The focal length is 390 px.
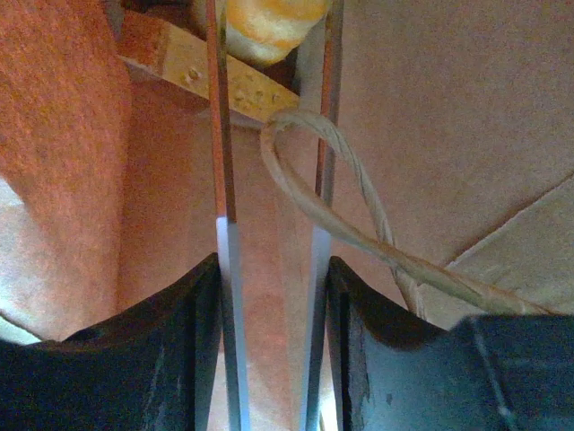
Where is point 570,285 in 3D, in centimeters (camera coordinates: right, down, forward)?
(9.8, 2.4, 13.2)

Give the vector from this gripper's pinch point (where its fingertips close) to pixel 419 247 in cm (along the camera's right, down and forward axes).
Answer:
(7.6, -0.1, 6.3)

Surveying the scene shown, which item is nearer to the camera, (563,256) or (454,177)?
(563,256)

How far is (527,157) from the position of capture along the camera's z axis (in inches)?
5.08

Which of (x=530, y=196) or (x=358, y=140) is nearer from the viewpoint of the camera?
(x=530, y=196)

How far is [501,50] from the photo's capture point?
0.122 m

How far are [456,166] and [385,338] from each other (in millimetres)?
116

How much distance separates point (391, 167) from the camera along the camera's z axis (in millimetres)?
207

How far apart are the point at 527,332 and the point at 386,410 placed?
0.113 feet

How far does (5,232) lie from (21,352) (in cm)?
9.9

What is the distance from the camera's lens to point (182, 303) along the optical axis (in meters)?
0.095

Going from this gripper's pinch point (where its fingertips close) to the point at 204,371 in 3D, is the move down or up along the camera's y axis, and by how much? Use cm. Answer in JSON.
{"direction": "down", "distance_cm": 2.5}

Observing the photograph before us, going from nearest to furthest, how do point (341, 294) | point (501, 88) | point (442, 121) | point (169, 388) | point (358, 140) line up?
point (169, 388), point (341, 294), point (501, 88), point (442, 121), point (358, 140)

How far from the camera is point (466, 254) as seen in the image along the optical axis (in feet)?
0.581

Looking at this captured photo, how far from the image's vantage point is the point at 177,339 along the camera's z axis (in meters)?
0.084

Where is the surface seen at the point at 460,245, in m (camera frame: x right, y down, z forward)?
(0.080, 0.014, 0.179)

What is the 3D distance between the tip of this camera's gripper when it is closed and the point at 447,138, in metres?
0.087

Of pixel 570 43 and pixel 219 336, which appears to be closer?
pixel 570 43

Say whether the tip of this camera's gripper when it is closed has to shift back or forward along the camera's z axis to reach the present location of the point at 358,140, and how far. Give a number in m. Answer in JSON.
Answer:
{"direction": "forward", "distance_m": 0.079}

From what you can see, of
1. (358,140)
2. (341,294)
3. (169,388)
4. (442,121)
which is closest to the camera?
(169,388)

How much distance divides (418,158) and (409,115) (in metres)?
0.021

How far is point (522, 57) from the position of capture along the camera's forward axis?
0.117 m

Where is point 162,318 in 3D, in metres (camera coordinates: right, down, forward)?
(-0.027, 0.022, 0.085)

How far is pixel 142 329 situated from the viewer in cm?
7.8

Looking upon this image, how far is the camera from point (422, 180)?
18.6cm

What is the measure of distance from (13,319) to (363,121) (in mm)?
181

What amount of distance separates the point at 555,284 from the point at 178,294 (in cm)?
13.0
